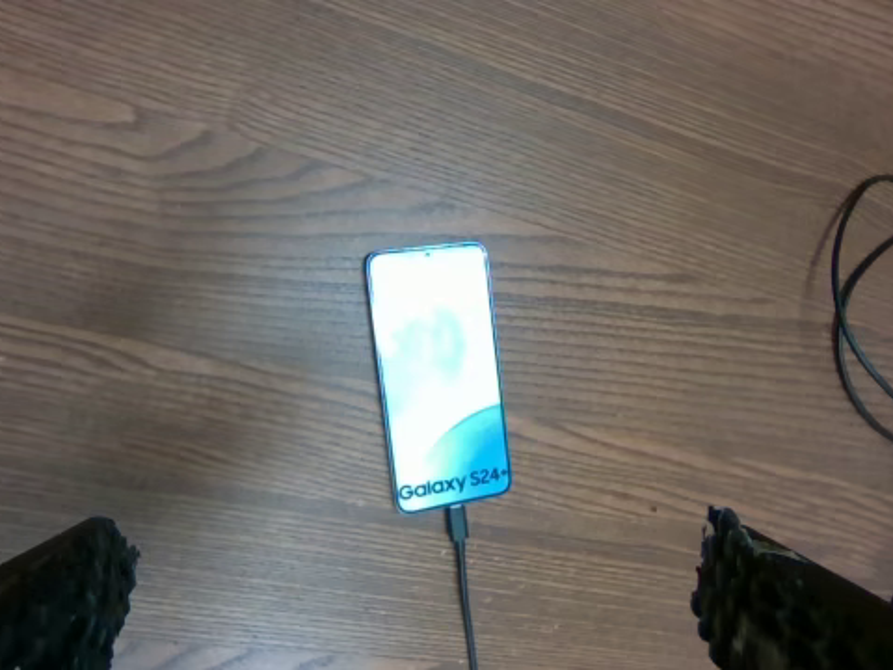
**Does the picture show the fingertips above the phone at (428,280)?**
Nope.

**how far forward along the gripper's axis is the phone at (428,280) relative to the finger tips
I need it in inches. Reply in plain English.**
The gripper's remaining advance to be level with the phone at (428,280) is 10.5in.

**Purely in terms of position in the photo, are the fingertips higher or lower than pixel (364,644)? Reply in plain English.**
The fingertips are higher in the photo.

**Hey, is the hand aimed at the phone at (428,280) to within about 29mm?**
Nope.

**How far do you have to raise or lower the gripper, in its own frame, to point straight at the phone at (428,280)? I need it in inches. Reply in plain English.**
In the end effector's frame, the vertical correction needed to align with the phone at (428,280) is 2.2in down.

